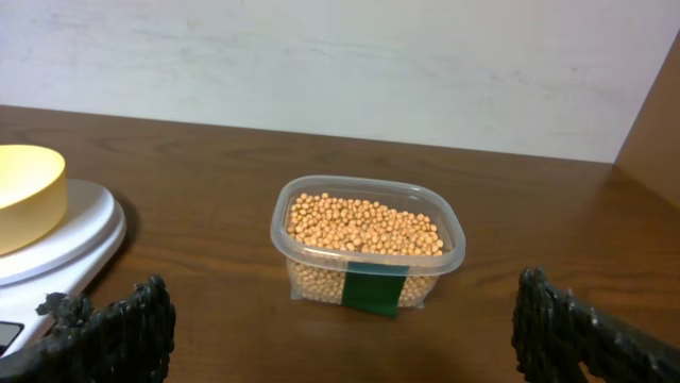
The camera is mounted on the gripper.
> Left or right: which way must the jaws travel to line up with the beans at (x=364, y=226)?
In the photo, the beans at (x=364, y=226) are found to the right of the gripper.
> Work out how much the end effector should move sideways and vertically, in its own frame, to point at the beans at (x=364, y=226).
The alignment correction needed for the beans at (x=364, y=226) in the end effector's frame is 24 mm to the right and 86 mm down.
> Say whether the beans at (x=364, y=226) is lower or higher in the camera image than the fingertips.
In the camera image, the beans at (x=364, y=226) appears higher than the fingertips.
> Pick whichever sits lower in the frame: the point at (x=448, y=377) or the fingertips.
In the frame, the point at (x=448, y=377) appears lower than the fingertips.
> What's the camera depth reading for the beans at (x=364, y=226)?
The beans at (x=364, y=226) lie at roughly 307 mm from the camera.
